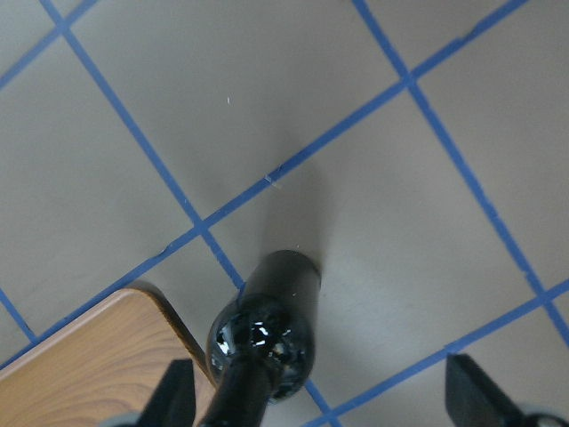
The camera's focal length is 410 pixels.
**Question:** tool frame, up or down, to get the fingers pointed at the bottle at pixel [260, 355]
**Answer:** down

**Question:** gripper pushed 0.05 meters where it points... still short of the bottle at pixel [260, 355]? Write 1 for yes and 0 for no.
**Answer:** 1

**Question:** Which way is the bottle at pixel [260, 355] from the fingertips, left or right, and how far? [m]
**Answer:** left 0.027

